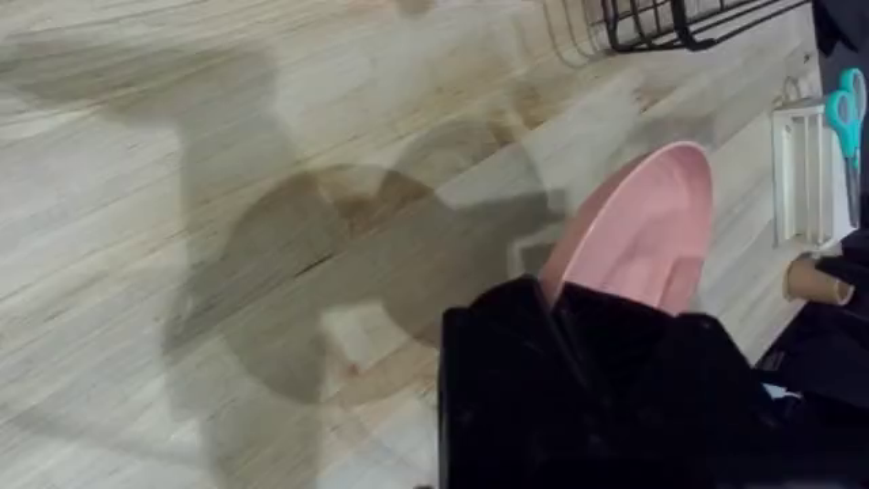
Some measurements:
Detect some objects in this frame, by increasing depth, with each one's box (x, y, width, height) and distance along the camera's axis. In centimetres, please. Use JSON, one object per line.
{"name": "teal scissors", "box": [826, 68, 40, 159], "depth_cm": 60.7}
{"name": "white rack", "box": [773, 98, 81, 152], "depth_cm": 64.0}
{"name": "brown cardboard roll", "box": [785, 253, 69, 53], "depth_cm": 69.2}

